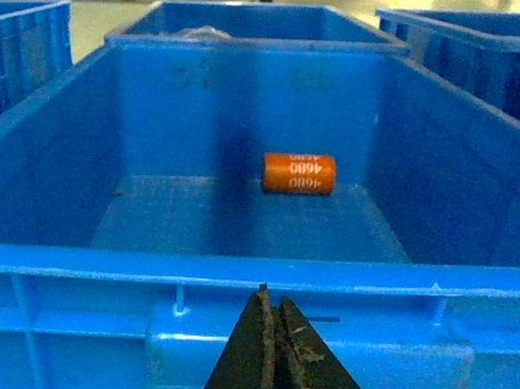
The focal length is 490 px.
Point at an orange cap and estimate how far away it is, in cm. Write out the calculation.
Pixel: (289, 174)
Endpoints: (263, 172), (335, 175)
Apparent size = √((335 - 263)² + (175 - 172)²) = 72 px
Actual size ≈ 7.9 cm
Depth = focal length × actual size / apparent size = 490 × 7.9 / 72 = 53.8 cm
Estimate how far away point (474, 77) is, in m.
0.596
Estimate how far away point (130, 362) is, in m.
0.169
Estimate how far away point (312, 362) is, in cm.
7.8
